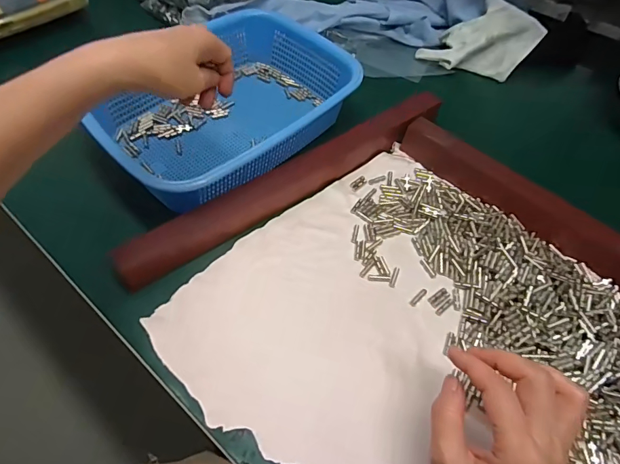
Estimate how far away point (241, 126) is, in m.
0.421
